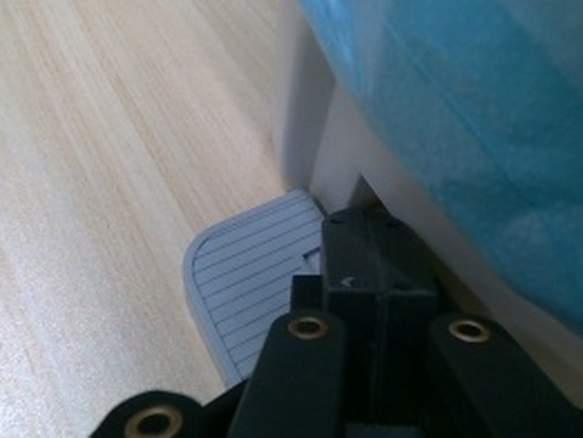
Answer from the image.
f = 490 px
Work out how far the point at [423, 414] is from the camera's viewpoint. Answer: Somewhere near 7.3 centimeters.
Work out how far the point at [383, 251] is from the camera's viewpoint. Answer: Somewhere near 7.9 centimeters.
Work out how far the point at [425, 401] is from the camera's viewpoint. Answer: Somewhere near 7.3 centimeters.
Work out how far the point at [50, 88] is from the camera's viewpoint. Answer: Somewhere near 14.2 centimeters.
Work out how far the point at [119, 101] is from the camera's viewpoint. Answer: Somewhere near 14.3 centimeters.
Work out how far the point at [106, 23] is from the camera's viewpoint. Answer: Somewhere near 16.0 centimeters.
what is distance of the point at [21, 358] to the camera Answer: About 10.4 centimeters.
